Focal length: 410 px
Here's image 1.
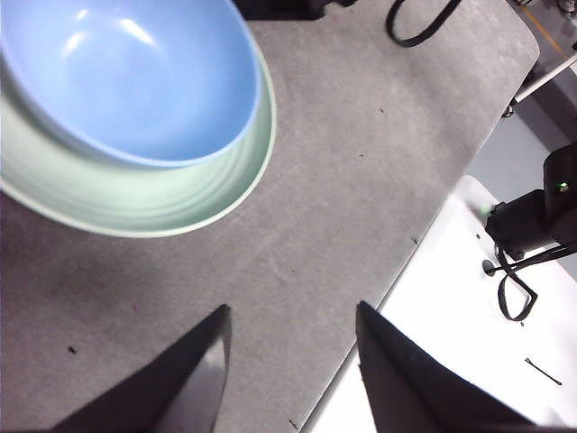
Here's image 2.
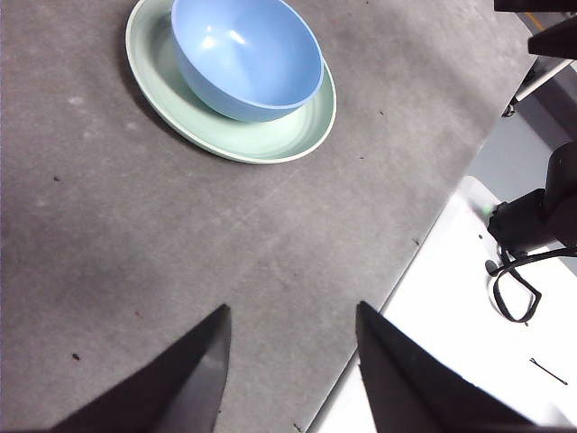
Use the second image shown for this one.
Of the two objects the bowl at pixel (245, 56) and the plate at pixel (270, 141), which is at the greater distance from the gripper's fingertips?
the bowl
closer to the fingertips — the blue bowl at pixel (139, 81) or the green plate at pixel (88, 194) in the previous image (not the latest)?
the green plate
